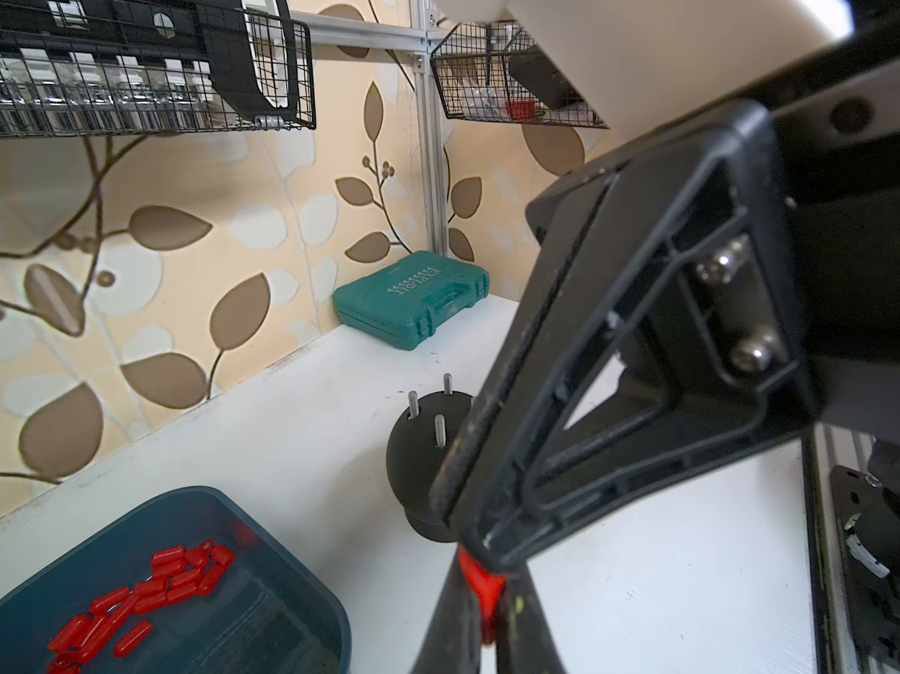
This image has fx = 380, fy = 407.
**Question:** Identify whether the blue tray @ [263, 634] is left or right of the gripper in the image.
**Answer:** left

**Question:** Would moving the gripper 20 centimeters in its pointing direction leave it still before the blue tray @ [263, 634]? (Y/N)
**Answer:** N

